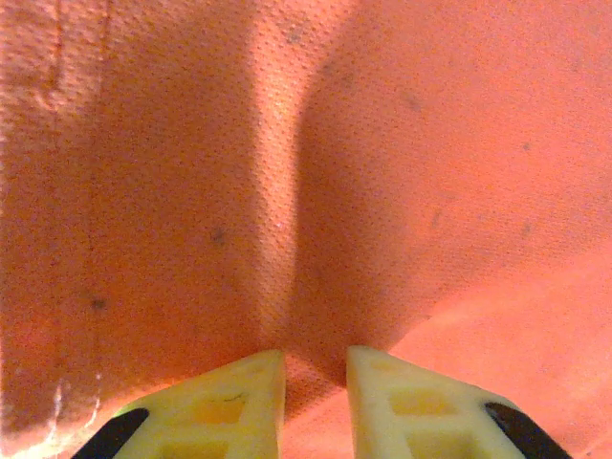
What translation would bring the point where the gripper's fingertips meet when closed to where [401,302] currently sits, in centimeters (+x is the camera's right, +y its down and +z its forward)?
(2.3, -1.5, 0.7)

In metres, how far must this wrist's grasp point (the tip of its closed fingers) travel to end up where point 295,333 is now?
0.01

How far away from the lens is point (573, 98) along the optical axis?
0.10 m

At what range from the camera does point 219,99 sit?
0.07m

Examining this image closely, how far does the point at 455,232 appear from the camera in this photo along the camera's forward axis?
10.1 cm

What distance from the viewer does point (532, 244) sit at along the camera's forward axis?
0.11 metres

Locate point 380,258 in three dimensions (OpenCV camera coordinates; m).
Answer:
(0.018, 0.007, 0.094)

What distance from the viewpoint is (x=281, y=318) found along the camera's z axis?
89mm

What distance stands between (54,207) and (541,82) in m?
0.11

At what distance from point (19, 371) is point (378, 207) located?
8.1 centimetres

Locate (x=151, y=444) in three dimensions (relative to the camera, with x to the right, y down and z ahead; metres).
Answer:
(-0.024, 0.032, 0.055)

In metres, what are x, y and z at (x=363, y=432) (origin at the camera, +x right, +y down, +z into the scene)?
(0.009, 0.033, 0.061)

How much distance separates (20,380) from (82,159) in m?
0.04

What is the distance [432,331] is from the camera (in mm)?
111

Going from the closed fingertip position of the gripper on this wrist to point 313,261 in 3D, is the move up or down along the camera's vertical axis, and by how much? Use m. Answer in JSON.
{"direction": "up", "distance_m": 0.027}

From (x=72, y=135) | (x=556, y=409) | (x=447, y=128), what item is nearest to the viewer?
(x=72, y=135)

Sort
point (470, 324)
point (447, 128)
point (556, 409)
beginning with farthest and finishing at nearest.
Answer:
point (556, 409)
point (470, 324)
point (447, 128)

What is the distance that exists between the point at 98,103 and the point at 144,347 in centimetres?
5.0

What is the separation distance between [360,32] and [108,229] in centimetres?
6.4

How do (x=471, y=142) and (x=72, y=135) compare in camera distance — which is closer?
(x=72, y=135)

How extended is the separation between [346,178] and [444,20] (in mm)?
40

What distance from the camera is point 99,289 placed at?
0.07 metres

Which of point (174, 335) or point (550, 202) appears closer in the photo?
point (174, 335)

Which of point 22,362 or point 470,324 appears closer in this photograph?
point 22,362

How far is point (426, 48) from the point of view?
3.21 inches

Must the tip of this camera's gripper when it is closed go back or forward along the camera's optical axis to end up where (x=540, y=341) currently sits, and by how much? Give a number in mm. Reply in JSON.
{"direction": "forward", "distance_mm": 36}

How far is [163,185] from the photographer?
0.07m
